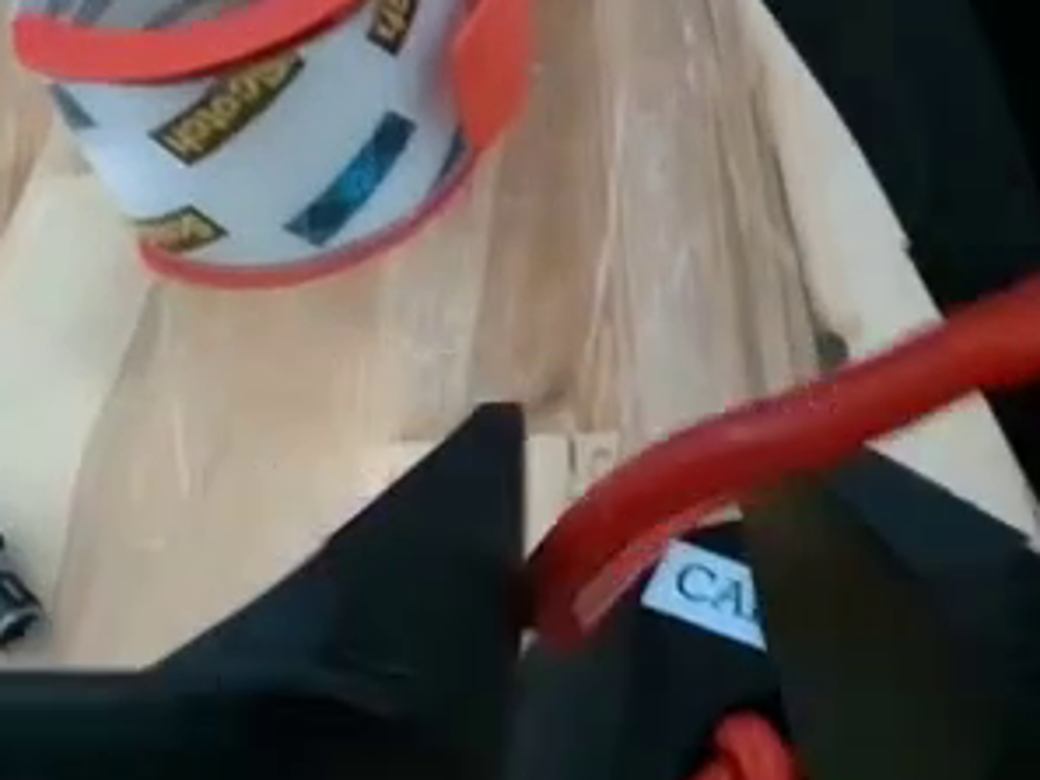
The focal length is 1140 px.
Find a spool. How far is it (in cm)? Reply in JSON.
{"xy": [285, 78], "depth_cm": 19.2}
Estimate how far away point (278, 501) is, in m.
0.192
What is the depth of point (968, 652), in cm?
6.1
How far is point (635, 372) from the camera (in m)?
0.200
